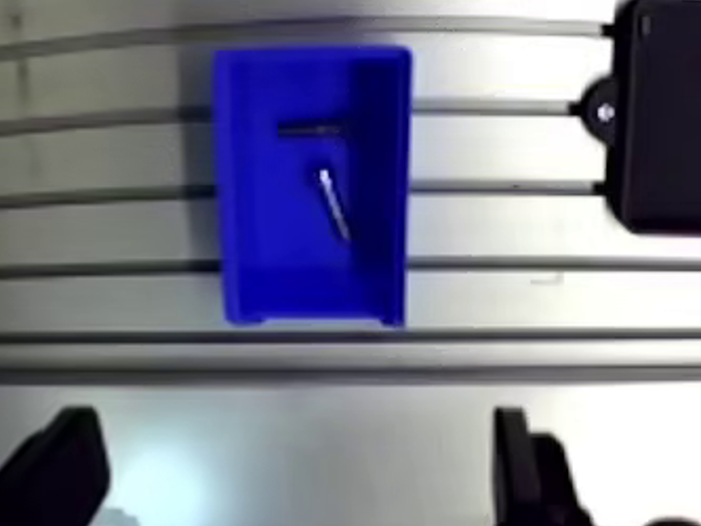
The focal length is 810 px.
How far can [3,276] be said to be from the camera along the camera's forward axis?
0.537 meters

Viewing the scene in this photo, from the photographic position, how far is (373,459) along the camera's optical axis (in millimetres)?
551

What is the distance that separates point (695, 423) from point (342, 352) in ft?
0.838

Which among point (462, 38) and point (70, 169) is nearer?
point (462, 38)

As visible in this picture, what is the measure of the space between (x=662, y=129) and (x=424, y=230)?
0.532 feet

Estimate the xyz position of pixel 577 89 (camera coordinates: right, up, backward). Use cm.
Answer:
(13.6, 10.7, -46.9)

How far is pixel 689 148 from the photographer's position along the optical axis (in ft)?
1.545

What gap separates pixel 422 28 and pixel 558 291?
18.9 cm

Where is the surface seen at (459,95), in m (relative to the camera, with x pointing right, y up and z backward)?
(0.064, 0.101, -0.476)

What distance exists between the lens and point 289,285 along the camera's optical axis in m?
0.502

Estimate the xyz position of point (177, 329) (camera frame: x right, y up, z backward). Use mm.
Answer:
(-117, -43, -537)

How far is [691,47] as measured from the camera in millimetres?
451

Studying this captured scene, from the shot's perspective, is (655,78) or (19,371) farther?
(19,371)

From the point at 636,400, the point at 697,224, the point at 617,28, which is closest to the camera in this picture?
the point at 617,28

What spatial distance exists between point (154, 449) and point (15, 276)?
0.158 metres

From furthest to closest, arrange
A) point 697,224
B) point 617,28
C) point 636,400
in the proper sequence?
point 636,400 → point 697,224 → point 617,28

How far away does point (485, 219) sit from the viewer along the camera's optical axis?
1.640ft

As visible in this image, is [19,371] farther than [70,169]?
Yes

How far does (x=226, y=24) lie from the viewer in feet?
1.543

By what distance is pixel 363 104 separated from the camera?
477mm

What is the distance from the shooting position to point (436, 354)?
533 millimetres

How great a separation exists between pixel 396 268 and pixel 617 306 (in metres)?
0.167

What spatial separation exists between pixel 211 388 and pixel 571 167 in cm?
27.7
